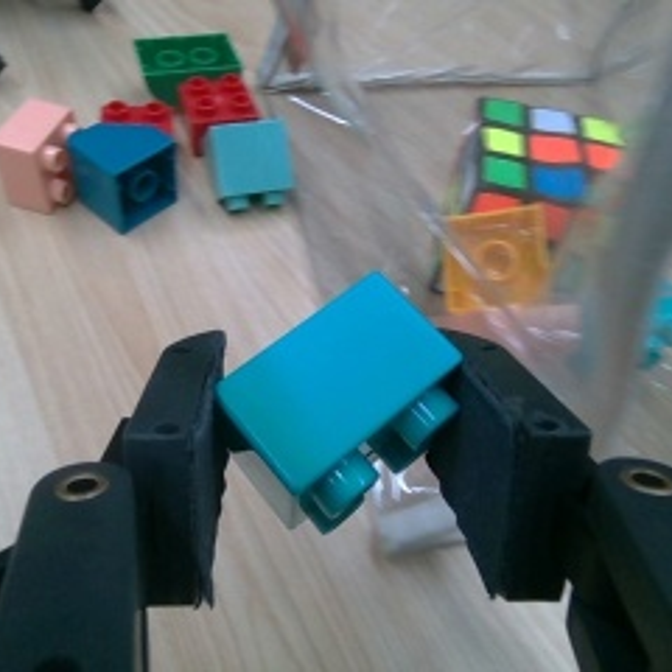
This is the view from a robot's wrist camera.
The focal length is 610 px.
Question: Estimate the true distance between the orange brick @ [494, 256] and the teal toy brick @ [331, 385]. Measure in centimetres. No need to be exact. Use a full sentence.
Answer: The distance of the orange brick @ [494, 256] from the teal toy brick @ [331, 385] is about 13 centimetres.

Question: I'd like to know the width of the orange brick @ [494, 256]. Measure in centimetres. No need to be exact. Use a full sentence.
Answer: The real-world width of the orange brick @ [494, 256] is close to 3 centimetres.

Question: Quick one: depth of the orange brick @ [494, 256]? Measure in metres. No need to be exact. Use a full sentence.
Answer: Relative to the camera, the orange brick @ [494, 256] sits at a depth of 0.20 metres.

